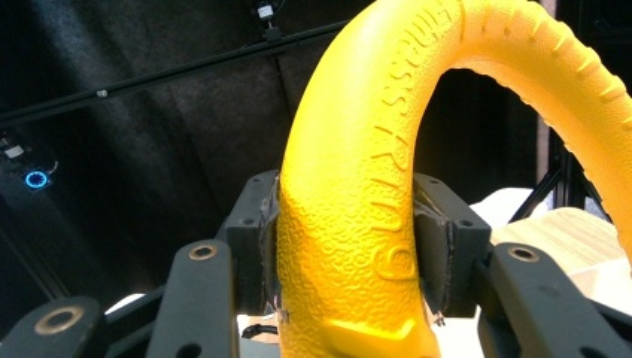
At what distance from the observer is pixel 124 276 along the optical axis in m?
1.347

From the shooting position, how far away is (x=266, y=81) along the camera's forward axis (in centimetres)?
116.2

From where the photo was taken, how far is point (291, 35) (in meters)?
1.048

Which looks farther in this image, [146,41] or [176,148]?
[176,148]

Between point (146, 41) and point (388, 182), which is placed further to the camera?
point (146, 41)

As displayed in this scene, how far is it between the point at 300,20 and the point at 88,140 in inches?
32.96

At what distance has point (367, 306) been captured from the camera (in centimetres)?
7.4

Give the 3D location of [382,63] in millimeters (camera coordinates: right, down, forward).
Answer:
(18, -30, 85)

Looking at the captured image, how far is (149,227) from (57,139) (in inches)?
17.13

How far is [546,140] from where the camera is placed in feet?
4.508

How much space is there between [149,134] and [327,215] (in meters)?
1.207

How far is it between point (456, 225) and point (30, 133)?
1.427 metres

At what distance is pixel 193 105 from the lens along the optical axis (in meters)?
1.114

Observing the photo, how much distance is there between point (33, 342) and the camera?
4.9 cm

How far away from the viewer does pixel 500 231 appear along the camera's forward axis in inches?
21.93

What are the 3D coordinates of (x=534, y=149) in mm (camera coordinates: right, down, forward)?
(944, -124, 1388)

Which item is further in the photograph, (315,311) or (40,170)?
(40,170)

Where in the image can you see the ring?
(351, 224)
